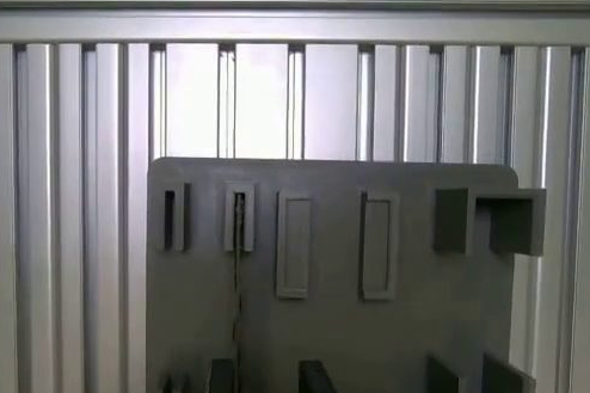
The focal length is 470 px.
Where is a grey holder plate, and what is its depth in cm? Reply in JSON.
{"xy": [376, 266], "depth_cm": 25.7}
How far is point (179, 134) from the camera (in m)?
0.27
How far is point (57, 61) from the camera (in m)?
0.27
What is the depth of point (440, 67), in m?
0.27
